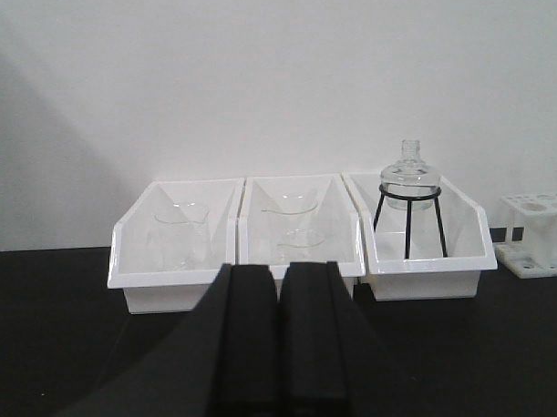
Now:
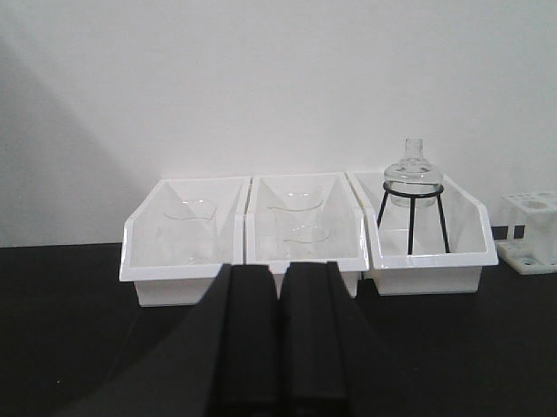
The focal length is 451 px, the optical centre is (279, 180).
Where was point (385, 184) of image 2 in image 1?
[381, 186]
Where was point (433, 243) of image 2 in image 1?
[430, 246]
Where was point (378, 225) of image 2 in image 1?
[375, 228]
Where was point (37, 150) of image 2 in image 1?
[25, 152]
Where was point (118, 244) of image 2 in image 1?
[107, 248]
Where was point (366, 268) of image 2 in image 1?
[362, 273]
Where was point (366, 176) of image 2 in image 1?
[361, 177]
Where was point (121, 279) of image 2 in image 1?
[109, 285]
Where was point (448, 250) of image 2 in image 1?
[445, 254]
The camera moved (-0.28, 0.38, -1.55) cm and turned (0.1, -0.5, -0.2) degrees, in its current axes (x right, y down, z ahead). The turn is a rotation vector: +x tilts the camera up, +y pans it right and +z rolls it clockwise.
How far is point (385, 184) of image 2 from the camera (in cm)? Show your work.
Same point in image 1: (381, 186)
Lens distortion: small
With the camera's turn undone = (381, 186) rotated by (-0.1, 0.5, 0.2) degrees = (385, 187)
Parallax in y = 187 - 184 = 3 px, too small to triangulate
Depth ≈ 62.8 cm
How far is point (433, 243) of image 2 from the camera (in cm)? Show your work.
Same point in image 1: (430, 246)
Lens distortion: small
With the camera's turn undone = (430, 246) rotated by (-0.1, 0.5, 0.2) degrees = (434, 248)
Parallax in y = 248 - 243 = 5 px, too small to triangulate
Depth ≈ 65.5 cm
